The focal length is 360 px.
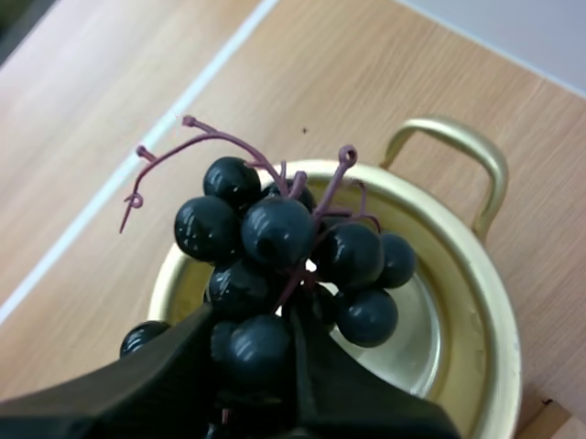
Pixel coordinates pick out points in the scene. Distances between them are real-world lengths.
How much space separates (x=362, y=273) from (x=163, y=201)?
215 millimetres

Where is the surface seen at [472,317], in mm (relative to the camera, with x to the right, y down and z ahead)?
(74, 39, 146)

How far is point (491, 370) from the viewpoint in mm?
132

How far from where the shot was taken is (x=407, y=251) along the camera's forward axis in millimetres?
125

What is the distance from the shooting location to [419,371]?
0.19 metres

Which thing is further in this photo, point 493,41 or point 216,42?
point 216,42

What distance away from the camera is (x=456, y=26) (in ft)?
0.78

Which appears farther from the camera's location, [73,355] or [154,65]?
[154,65]

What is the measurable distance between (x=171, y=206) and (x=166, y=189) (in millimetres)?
16

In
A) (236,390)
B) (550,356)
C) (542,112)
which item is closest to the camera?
(236,390)

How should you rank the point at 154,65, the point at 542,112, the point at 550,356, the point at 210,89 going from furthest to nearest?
the point at 154,65, the point at 210,89, the point at 542,112, the point at 550,356

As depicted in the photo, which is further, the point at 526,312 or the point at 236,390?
the point at 526,312

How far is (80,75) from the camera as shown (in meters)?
0.35

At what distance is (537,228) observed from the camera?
200 mm

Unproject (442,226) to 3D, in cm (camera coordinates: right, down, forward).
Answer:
(6.1, 0.1, 14.6)

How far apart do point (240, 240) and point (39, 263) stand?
283 millimetres

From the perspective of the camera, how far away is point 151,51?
12.77 inches

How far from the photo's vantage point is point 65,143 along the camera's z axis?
1.088ft

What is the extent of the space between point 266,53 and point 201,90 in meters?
0.06

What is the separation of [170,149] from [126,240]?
0.08 meters

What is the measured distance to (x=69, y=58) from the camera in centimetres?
35.8

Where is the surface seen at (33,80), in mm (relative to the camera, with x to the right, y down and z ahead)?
(-271, -147, 363)

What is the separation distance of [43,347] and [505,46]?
405 mm
